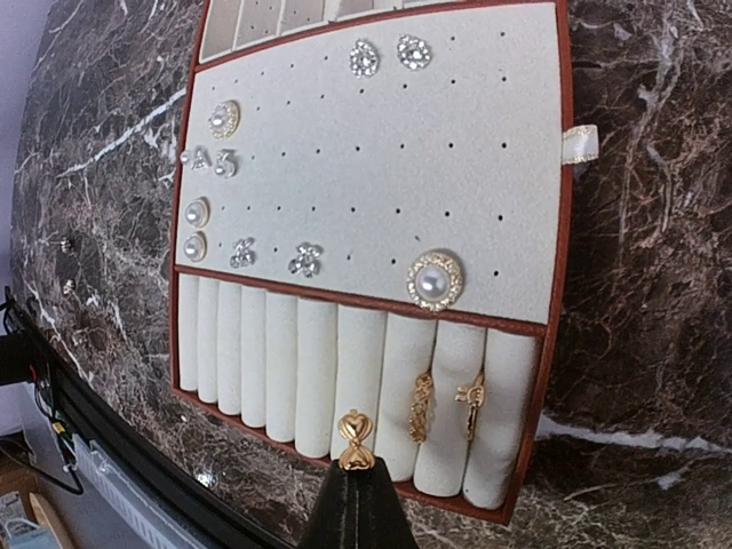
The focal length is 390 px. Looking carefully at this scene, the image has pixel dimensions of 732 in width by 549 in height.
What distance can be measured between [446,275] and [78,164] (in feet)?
1.08

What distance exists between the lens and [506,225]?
0.09 meters

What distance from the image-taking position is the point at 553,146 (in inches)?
3.33

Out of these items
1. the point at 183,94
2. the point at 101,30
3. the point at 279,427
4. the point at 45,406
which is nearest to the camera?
the point at 279,427

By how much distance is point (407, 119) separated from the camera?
104mm

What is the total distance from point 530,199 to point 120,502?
1.265 feet

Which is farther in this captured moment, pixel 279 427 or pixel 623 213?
pixel 279 427

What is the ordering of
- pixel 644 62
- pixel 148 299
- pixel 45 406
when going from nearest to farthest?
pixel 644 62
pixel 148 299
pixel 45 406

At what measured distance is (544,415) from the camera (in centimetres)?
11.1

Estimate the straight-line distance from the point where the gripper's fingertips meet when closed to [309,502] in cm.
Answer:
8.9

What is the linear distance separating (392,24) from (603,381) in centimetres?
12.8

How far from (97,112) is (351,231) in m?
0.28

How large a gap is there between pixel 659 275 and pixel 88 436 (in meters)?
0.43

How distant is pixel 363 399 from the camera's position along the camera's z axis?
11.8 centimetres

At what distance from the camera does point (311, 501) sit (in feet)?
0.53

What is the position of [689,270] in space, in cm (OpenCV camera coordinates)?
(9.8, -0.1, 8.6)

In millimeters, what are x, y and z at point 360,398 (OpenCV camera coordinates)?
(2, 38, 119)

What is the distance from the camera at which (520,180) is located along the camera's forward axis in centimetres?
9.0

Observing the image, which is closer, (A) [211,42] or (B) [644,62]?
(B) [644,62]

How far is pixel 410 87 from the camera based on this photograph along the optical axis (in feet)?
0.34

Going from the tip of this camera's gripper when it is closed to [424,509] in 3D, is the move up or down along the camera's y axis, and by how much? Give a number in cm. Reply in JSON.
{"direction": "down", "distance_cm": 3.9}

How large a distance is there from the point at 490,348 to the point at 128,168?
24.0 cm

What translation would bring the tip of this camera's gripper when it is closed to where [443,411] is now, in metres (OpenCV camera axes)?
(0.025, -0.013, 0.013)

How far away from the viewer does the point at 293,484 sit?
165 millimetres

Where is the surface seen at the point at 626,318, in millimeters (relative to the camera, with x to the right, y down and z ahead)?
(81, 13, 97)

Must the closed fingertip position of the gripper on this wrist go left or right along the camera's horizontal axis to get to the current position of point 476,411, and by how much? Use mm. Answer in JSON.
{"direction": "right", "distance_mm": 33}

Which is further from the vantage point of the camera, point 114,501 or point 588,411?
point 114,501
